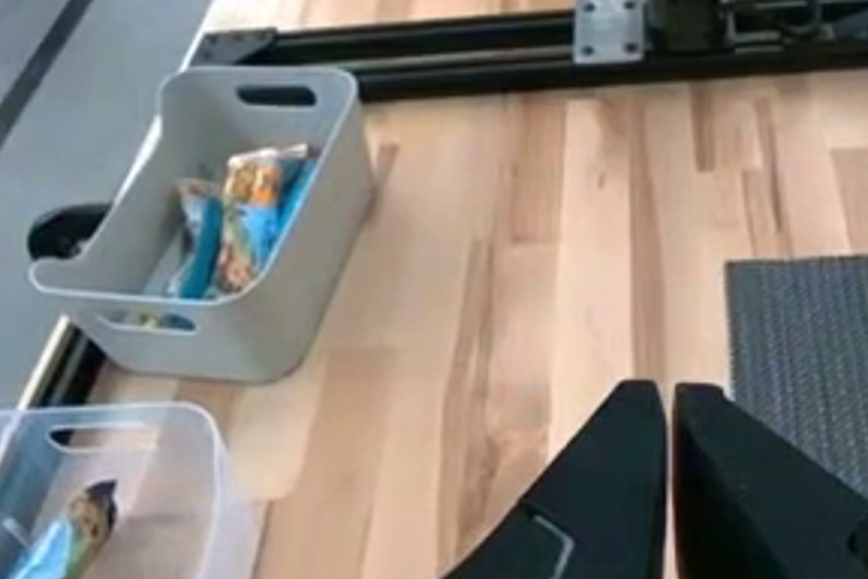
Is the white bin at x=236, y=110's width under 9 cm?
no
